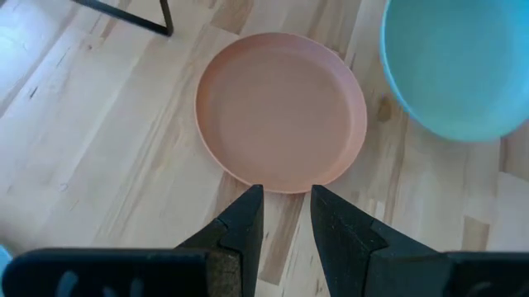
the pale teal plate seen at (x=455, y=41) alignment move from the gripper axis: 193 millimetres right / 69 millimetres up.
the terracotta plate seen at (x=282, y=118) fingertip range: 203 millimetres.
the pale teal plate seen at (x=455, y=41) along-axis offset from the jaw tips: 213 millimetres.
